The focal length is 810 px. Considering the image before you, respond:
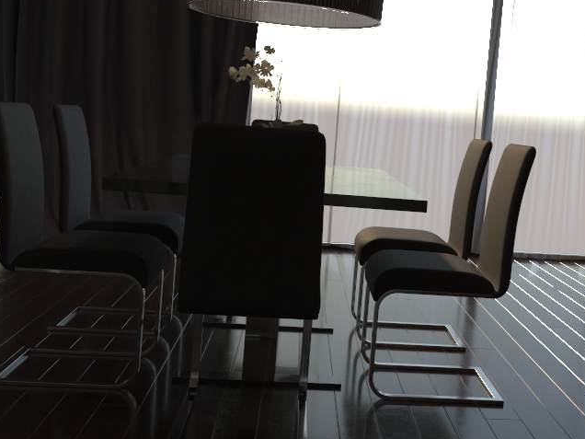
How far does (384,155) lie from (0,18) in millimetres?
2839

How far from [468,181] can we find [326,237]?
263 centimetres

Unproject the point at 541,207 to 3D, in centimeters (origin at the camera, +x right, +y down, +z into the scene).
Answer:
(200, -9, 635)

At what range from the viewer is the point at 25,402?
2.83 meters

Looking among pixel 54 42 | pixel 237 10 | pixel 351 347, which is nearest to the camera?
pixel 237 10

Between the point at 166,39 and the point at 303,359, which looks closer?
the point at 303,359

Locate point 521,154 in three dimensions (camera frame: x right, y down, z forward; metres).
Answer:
(0.86, -0.24, 2.95)

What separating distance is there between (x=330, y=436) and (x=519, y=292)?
2.78m

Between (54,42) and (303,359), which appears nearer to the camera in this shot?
(303,359)

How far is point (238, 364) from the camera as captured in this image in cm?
333

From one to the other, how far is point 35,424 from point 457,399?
4.65 feet

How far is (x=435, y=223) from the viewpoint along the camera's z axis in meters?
6.31

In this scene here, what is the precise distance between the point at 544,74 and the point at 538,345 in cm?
311

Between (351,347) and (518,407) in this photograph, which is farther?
(351,347)

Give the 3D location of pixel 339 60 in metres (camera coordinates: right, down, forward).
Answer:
(0.35, -1.20, 6.06)

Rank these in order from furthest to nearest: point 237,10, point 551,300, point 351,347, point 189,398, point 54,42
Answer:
point 54,42 → point 551,300 → point 351,347 → point 237,10 → point 189,398

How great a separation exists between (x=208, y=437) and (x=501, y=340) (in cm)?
181

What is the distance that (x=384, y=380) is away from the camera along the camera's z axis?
3.21 metres

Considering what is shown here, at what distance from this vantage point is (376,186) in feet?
10.1

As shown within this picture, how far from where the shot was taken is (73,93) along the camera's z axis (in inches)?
227

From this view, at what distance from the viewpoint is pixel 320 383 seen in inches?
122

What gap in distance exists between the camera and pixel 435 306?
4.53 metres

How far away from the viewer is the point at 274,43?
605 centimetres
